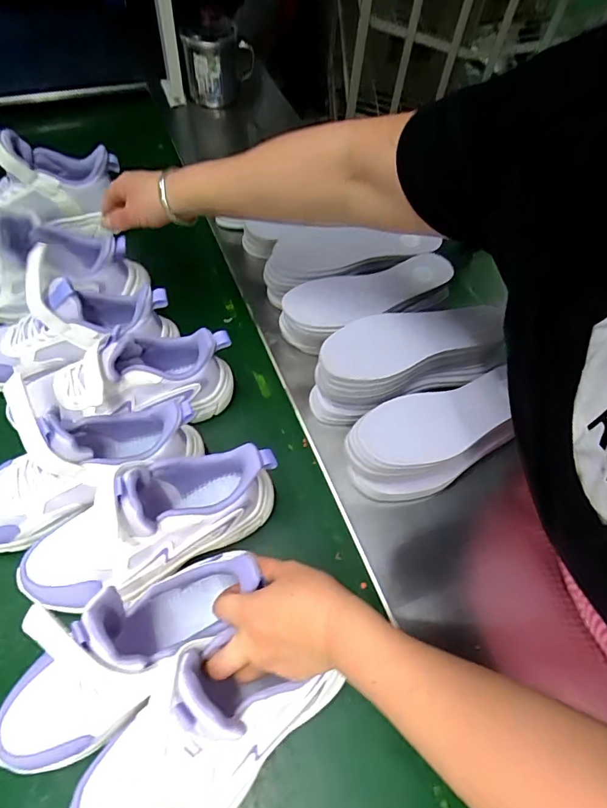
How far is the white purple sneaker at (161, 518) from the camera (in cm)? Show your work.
Edge pixels: (19, 590), (273, 453)
Real span across the view ≈ 26.5 cm
Span in pixels = √((273 - 19)² + (590 - 453)²) = 289 px
Focal length ≈ 450 px
Depth = focal length × real span / span in pixels = 450 × 26.5 / 289 = 41.3 cm
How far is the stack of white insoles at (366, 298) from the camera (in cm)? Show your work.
Edge pixels: (281, 333), (449, 261)
Real span across the view ≈ 22.8 cm
Span in pixels = √((449 - 281)² + (333 - 261)²) = 183 px
Depth = focal length × real span / span in pixels = 450 × 22.8 / 183 = 56.1 cm
